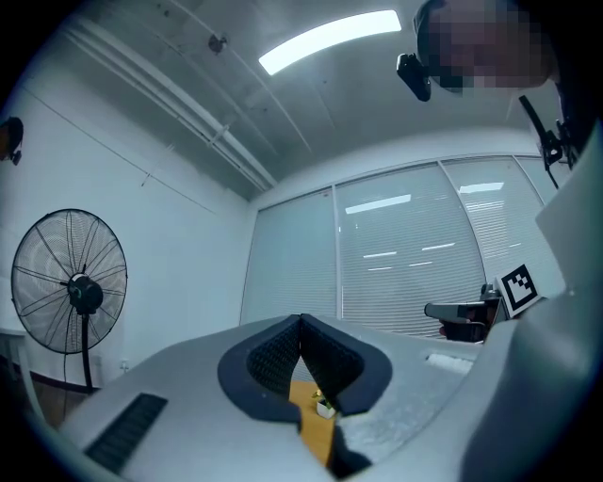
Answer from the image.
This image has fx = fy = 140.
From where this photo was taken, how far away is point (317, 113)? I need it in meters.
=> approx. 1.76 m
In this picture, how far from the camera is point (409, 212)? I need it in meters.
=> approx. 1.03 m
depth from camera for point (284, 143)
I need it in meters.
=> approx. 2.30 m
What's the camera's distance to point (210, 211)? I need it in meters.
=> approx. 1.64 m
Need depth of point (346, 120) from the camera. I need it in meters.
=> approx. 1.89 m
